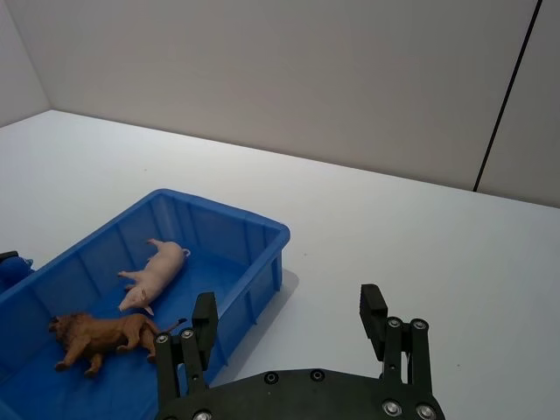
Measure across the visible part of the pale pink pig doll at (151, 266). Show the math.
Physical size: about 8.3 cm
Edges: (127, 308), (167, 241)
Apparent size = sqrt((167 - 127)^2 + (308 - 241)^2) = 78 px
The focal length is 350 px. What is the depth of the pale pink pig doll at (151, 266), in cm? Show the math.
Depth = focal length * physical size / apparent size = 350 * 8.3 / 78 = 37.2 cm
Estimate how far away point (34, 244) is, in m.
0.447
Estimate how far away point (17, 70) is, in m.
0.797
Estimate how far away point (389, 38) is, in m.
0.449
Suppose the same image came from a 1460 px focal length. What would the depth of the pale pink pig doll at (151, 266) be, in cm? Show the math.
Depth = focal length * physical size / apparent size = 1460 * 8.3 / 78 = 155.4 cm
